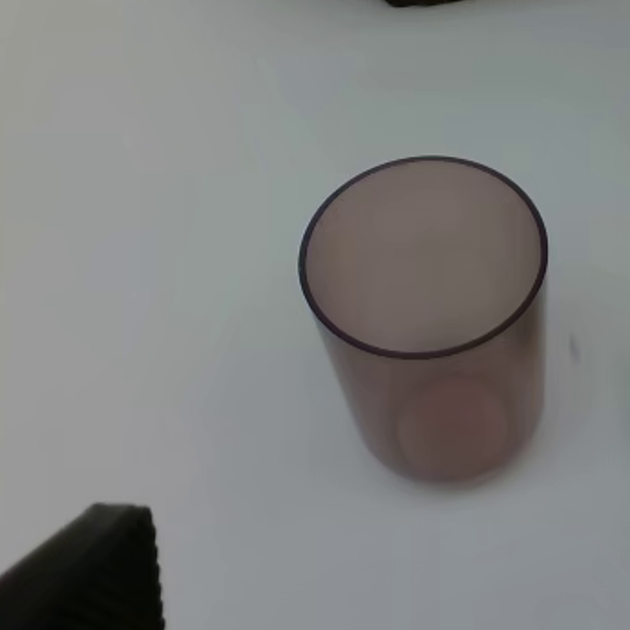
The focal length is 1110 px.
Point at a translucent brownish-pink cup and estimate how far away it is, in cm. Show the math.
Location: (422, 256)
Edges: (423, 157), (423, 479)
Apparent size = 479 - 157 = 322 px
Real size ~ 10.9 cm
Depth = focal length * real size / apparent size = 1110 * 10.9 / 322 = 37.6 cm
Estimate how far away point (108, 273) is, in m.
0.444
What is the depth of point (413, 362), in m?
0.302
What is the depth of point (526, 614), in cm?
35.7
